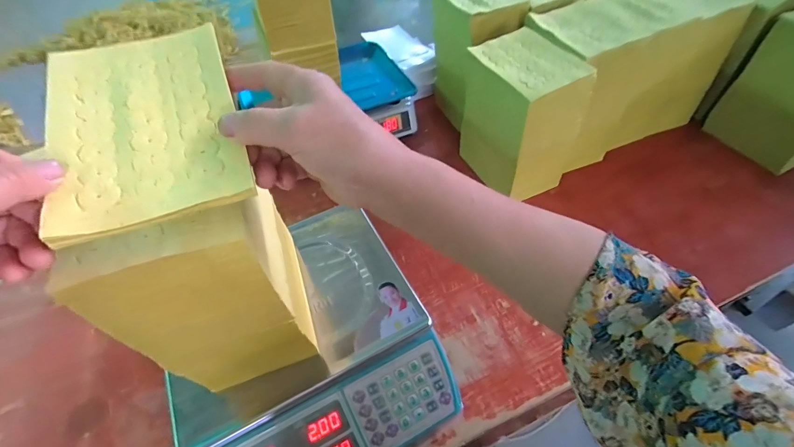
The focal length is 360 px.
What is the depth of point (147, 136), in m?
0.245
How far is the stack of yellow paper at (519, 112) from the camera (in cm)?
63.5
